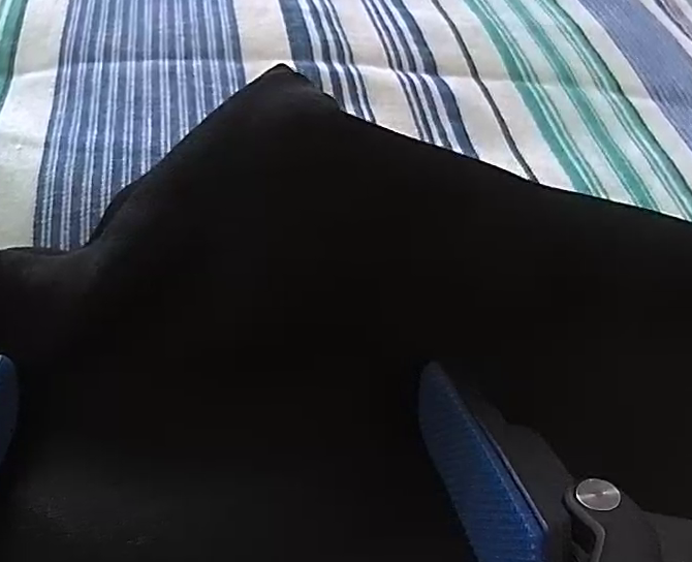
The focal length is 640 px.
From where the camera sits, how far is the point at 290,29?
186 millimetres

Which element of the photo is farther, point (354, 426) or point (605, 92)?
point (605, 92)

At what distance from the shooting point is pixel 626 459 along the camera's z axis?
11.9 cm

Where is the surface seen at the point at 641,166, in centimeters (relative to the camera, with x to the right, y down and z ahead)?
(9.7, -3.3, 18.8)

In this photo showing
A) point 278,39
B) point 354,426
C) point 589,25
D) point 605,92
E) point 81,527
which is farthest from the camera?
point 589,25

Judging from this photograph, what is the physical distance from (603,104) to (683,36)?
0.359 feet

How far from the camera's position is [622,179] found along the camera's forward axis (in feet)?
0.596

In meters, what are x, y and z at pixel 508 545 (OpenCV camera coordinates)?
(0.024, 0.036, 0.081)

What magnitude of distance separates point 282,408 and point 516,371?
0.047m

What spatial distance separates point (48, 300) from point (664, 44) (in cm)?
26.8

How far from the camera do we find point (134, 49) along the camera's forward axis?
0.169 m

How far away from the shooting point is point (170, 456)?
105 millimetres

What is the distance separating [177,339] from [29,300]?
0.030 meters

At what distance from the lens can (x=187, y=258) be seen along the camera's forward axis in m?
0.112

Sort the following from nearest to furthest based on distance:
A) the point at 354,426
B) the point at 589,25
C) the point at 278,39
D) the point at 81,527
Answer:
the point at 81,527 < the point at 354,426 < the point at 278,39 < the point at 589,25

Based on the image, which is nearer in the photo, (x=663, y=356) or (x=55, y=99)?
(x=663, y=356)

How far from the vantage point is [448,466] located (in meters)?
0.104

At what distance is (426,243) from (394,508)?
4.9cm

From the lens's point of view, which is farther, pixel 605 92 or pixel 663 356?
pixel 605 92

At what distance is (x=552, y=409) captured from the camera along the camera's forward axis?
0.122 metres

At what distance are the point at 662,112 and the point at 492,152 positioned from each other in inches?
3.62

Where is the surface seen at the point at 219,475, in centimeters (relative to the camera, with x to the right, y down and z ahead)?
(-2.1, 3.4, 10.5)

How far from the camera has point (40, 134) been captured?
0.475ft
